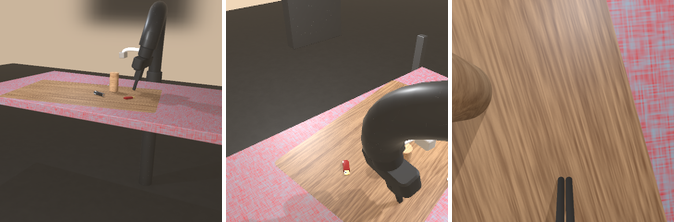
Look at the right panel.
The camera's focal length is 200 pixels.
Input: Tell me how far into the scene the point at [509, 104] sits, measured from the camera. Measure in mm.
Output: 131 mm
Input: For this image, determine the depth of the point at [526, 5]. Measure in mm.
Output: 130 mm
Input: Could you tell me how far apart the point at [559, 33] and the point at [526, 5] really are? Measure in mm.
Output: 28 mm
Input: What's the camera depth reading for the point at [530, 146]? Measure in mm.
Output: 132 mm
